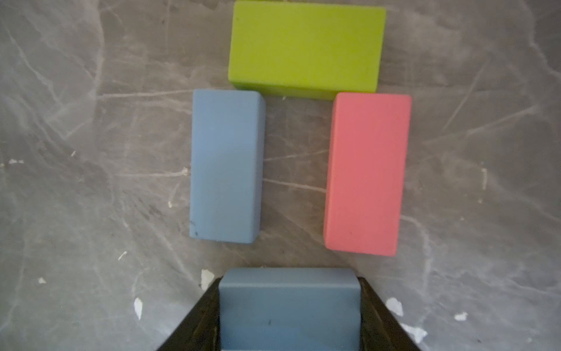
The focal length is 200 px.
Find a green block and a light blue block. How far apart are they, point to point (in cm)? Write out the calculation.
Green block: pixel (305, 48), depth ≈ 7.2 cm
Light blue block: pixel (226, 165), depth ≈ 7.8 cm
Gap across the image ≈ 5.0 cm
Depth gap = 7.8 - 7.2 = 0.6 cm
Straight-line distance = sqrt(gap across the image^2 + depth gap^2) = sqrt(5.0^2 + 0.6^2) = 5.0 cm
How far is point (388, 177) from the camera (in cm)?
7.4
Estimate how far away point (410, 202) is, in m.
0.09
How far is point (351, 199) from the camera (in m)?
0.07
